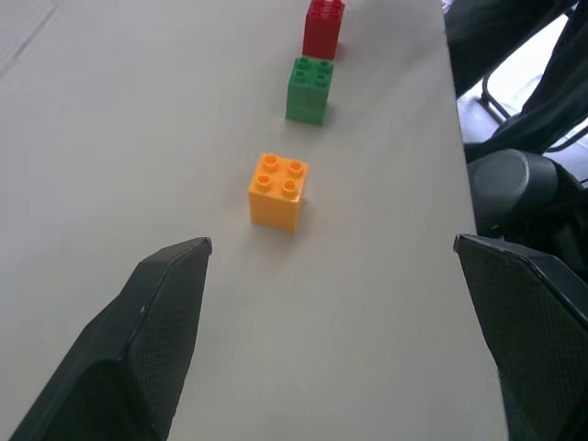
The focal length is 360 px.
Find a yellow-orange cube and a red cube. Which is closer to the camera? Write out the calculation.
Yellow-orange cube: pixel (277, 187), depth ≈ 20.9 cm
Red cube: pixel (323, 25), depth ≈ 29.8 cm
Compare the depths: 20.9 < 29.8
Closer: yellow-orange cube
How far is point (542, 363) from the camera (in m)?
0.066
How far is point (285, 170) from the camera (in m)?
0.216
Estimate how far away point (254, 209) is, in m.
0.219
